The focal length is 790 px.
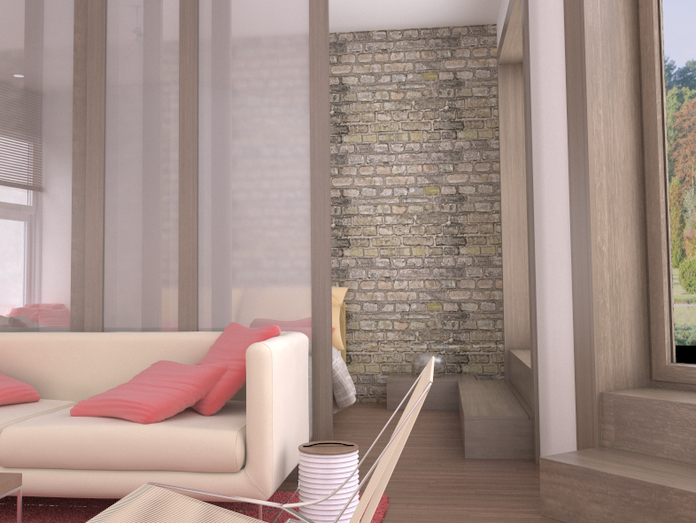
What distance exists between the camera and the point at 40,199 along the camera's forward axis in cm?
429

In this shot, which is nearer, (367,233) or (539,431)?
(539,431)

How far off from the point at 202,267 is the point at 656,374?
2.29m

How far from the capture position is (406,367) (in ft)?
22.1

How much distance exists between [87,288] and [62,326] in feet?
0.89

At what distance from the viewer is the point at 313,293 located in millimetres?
3987

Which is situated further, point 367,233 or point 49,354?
point 367,233

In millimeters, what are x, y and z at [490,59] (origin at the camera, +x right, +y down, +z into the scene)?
(1227, -1740, 6754)

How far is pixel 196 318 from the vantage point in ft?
13.3

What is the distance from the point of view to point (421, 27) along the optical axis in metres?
6.81

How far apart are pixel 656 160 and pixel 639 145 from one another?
119 millimetres

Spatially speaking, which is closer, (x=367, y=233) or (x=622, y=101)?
(x=622, y=101)

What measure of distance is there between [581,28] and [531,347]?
67.6 inches

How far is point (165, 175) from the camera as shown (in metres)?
4.17

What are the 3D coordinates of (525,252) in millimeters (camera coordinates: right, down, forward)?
(1403, -74, 6230)

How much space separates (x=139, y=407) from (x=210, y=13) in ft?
7.08

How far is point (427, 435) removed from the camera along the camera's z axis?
518cm

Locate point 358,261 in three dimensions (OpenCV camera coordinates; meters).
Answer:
(0.09, 0.00, 6.83)

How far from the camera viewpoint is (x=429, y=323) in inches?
265

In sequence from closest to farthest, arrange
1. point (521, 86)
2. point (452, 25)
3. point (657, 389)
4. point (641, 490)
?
point (641, 490), point (657, 389), point (521, 86), point (452, 25)

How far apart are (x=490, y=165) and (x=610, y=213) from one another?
3.11m

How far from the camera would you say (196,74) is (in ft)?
13.5

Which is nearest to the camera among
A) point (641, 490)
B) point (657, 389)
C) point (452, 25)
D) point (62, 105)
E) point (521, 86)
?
point (641, 490)
